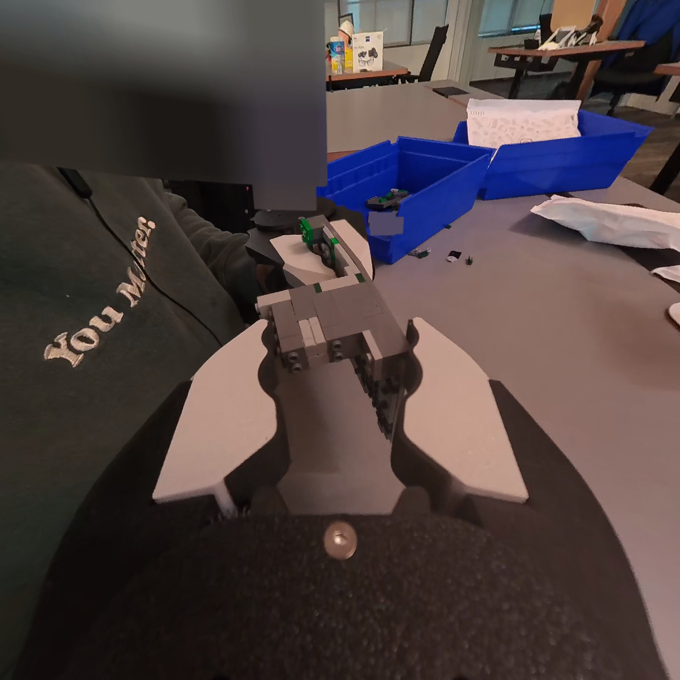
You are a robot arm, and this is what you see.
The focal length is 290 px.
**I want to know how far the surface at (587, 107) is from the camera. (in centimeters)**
352.0

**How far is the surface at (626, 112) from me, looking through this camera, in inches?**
149.9

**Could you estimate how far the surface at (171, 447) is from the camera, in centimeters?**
6.9

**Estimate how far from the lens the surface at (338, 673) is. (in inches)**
1.5

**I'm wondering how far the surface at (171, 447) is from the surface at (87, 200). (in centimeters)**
20.4

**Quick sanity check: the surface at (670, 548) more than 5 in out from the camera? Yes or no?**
yes

